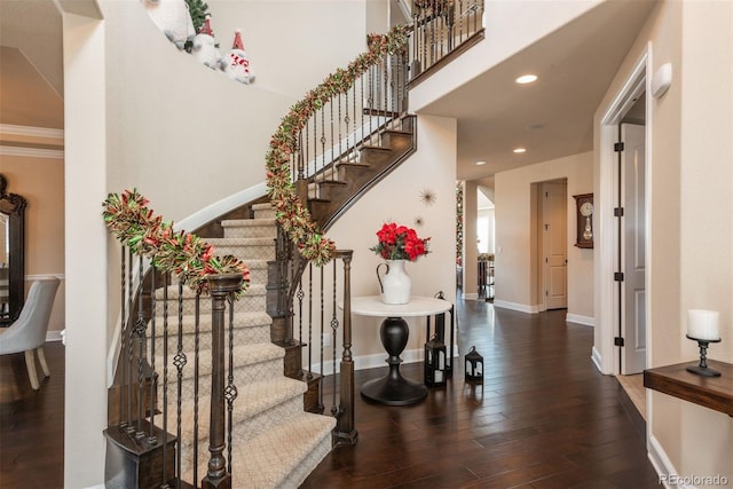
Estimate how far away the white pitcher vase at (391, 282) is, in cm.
331.4
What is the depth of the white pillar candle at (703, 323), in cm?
162.8
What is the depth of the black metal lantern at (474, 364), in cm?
366.6
